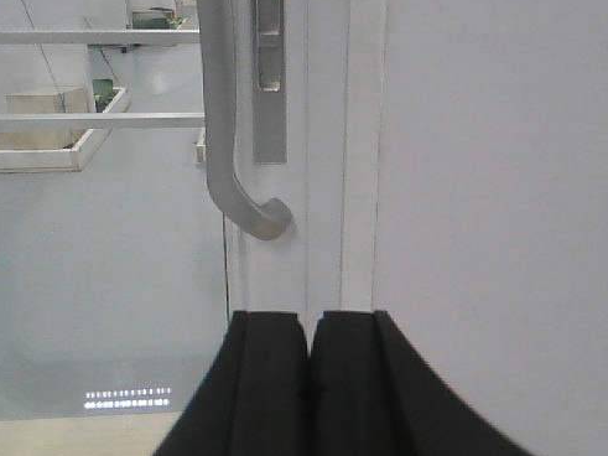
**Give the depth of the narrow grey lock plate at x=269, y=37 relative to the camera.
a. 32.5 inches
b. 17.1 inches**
b

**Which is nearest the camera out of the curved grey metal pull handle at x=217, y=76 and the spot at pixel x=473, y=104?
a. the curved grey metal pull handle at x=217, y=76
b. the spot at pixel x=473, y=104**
a

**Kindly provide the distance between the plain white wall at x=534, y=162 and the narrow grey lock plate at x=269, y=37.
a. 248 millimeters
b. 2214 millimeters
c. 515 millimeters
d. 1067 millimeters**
a

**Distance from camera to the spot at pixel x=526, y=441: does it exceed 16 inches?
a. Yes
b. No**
a

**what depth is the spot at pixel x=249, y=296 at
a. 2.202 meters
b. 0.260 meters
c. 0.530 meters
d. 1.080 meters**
c

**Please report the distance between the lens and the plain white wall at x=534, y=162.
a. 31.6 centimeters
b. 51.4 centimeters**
b

